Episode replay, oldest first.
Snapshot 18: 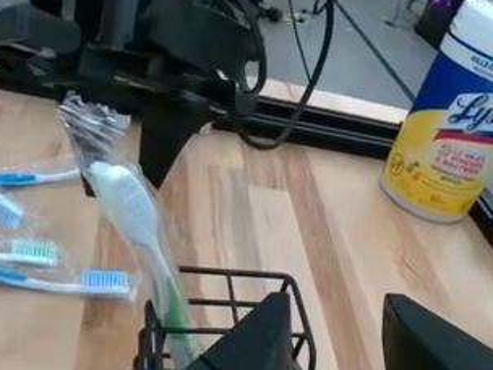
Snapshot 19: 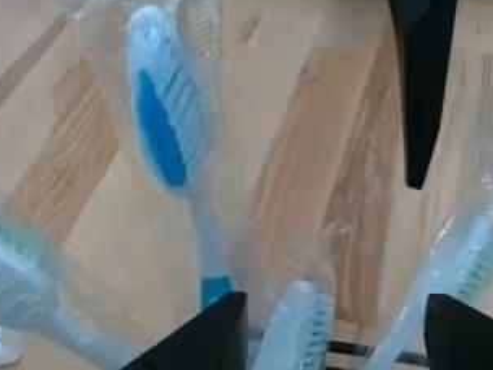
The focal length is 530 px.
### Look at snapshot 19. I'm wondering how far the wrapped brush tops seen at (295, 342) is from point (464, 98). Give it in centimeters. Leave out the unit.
25.9

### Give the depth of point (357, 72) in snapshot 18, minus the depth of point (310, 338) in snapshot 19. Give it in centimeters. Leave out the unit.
370.1

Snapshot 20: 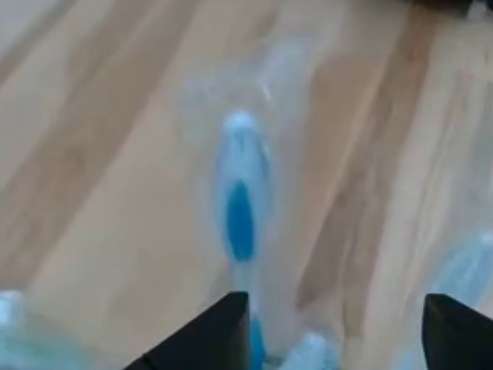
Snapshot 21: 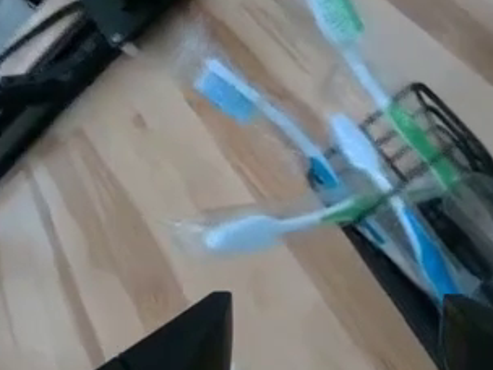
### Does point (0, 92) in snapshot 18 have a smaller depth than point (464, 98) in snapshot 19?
Nope

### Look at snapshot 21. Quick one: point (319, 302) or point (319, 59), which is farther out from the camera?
point (319, 59)

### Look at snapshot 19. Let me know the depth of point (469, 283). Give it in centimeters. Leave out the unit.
12.3

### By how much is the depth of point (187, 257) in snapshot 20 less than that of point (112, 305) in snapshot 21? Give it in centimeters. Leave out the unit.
15.3

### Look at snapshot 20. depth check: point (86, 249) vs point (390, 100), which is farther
point (390, 100)

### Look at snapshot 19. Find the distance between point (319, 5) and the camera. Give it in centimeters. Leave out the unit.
39.8

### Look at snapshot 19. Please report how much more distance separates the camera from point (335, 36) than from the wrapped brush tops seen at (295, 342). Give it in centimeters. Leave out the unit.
24.7

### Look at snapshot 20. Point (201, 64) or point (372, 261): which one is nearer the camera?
point (372, 261)

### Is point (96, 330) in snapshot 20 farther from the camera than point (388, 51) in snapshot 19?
Nope

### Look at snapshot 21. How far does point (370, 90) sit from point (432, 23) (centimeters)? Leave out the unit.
16.8

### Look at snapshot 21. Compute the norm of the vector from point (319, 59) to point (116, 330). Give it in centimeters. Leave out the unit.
27.5

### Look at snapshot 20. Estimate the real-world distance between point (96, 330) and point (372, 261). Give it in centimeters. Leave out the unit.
15.2

